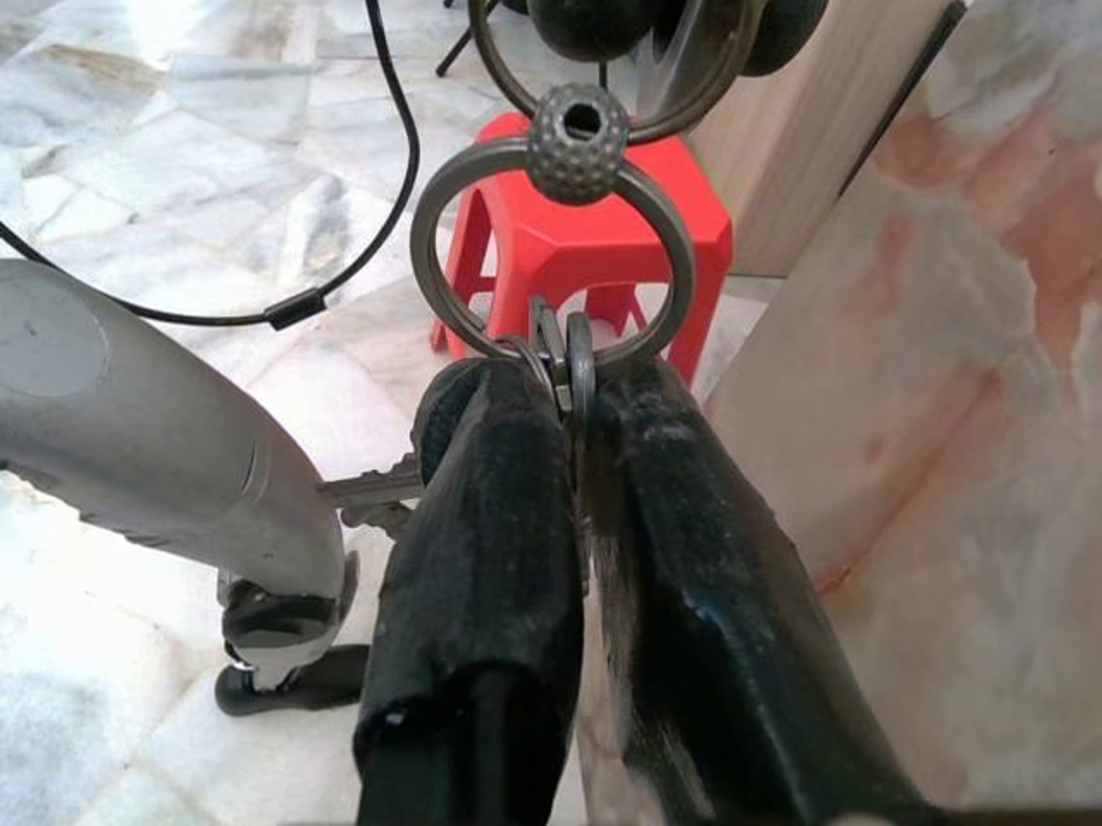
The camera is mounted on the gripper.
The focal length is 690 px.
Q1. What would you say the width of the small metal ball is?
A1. Looks like 0.010 m.

